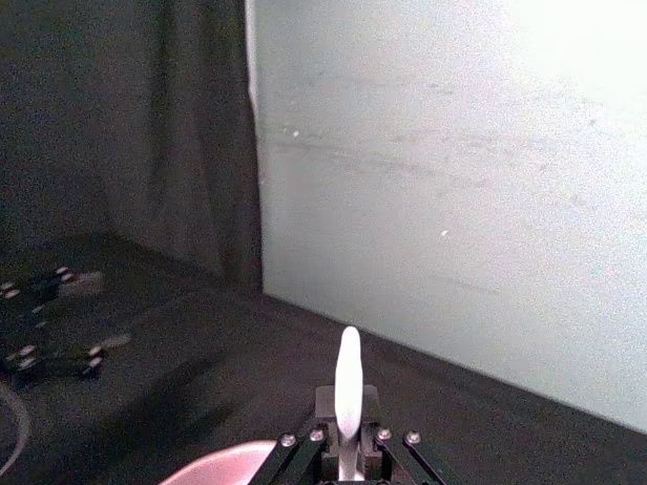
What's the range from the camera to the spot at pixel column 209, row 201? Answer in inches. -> 35.3
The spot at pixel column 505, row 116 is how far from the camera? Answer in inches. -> 25.1
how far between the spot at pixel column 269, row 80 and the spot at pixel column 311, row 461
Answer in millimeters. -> 824
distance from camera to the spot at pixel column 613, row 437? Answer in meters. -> 0.376
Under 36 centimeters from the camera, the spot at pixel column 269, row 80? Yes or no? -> No
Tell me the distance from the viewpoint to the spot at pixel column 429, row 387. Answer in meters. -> 0.426
